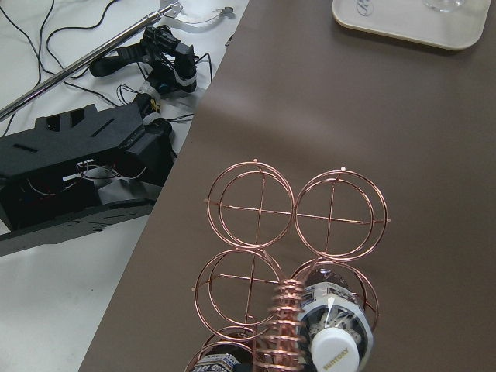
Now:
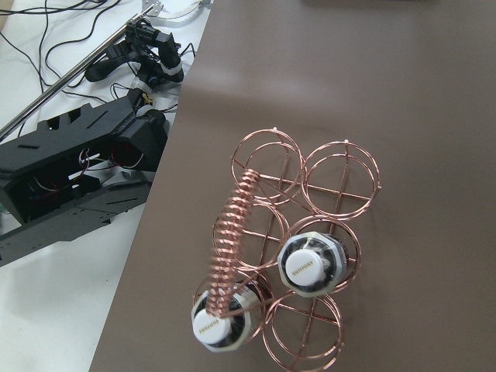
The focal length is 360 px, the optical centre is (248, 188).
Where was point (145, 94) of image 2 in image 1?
[153, 100]
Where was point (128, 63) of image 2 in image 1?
[137, 63]
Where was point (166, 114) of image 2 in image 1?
[173, 124]
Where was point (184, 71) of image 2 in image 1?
[197, 82]
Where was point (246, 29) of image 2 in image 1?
[272, 55]
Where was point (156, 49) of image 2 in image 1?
[172, 58]
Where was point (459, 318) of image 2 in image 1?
out of view
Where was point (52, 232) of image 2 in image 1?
[40, 238]
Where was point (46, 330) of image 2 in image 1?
[21, 334]
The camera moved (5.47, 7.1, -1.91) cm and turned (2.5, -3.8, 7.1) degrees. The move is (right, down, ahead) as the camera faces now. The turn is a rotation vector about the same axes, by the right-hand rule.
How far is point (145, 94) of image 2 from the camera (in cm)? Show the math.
Match in image 1: (153, 100)
Lens distortion: small
Without the rotation = (153, 100) rotated by (-2.5, 3.8, -7.1) degrees = (170, 128)
Disparity in y = 128 - 94 = 34 px
Pixels from centre = 128 - 188 = -60 px
Depth = (focal length × move down - pixels from centre × move ahead) / disparity = (360 × 7.1 - (-60) × (-1.91)) / 34 = (2556 - 114.6) / 34 = 2441.4 / 34 = 71.8 cm
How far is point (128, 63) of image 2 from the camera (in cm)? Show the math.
Match in image 1: (137, 63)
Lens distortion: small
Without the rotation = (137, 63) rotated by (-2.5, 3.8, -7.1) degrees = (151, 95)
Disparity in y = 95 - 63 = 32 px
Pixels from centre = 95 - 188 = -93 px
Depth = (focal length × move down - pixels from centre × move ahead) / disparity = (360 × 7.1 - (-93) × (-1.91)) / 32 = (2556 - 177.63) / 32 = 2378.37 / 32 = 74.3 cm
